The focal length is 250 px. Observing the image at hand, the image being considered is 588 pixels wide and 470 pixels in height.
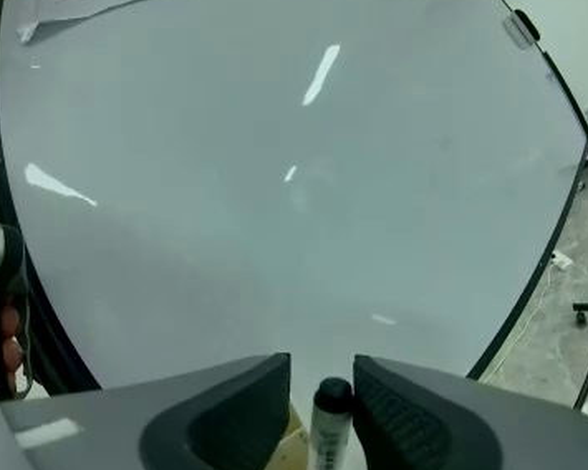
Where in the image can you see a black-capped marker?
(328, 454)

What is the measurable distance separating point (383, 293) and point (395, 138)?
160 millimetres

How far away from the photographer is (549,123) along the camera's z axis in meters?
0.362

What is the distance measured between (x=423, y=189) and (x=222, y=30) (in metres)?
0.265

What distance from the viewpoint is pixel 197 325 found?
0.566 ft

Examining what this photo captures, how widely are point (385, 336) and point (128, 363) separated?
0.666 feet

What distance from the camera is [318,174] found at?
0.211m

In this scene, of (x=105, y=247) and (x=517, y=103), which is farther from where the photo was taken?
(x=517, y=103)

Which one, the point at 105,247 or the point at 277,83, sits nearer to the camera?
the point at 105,247

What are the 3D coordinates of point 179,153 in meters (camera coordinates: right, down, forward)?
(-0.091, -0.064, 0.189)

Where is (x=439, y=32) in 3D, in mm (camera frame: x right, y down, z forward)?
(228, -339, 302)

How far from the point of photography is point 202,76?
0.202m

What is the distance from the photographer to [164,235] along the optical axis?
0.584 ft

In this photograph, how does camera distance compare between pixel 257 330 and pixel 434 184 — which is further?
pixel 434 184

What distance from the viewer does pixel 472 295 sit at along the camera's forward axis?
0.234 meters

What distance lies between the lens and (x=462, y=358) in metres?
0.220

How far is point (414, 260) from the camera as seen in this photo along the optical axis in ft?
0.726

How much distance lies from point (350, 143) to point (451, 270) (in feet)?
0.553
